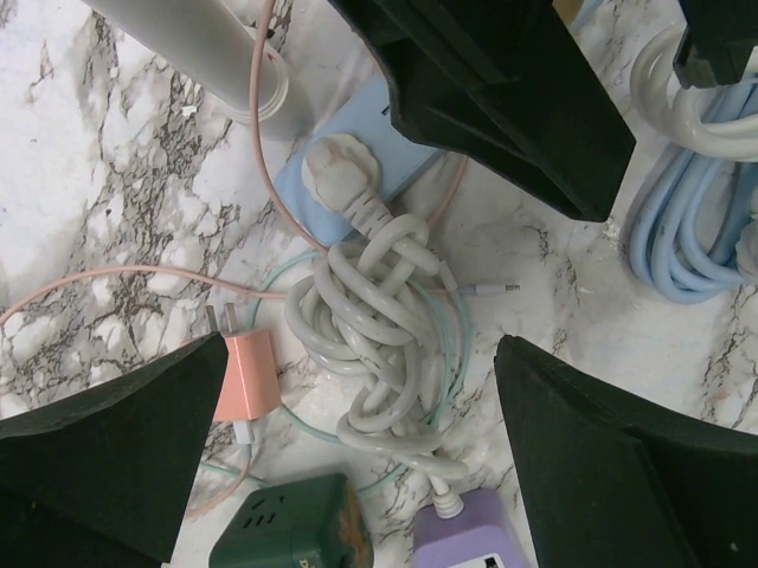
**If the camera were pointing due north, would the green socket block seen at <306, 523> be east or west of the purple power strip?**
west

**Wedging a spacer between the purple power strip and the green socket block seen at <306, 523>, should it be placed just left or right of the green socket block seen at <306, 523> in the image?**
right

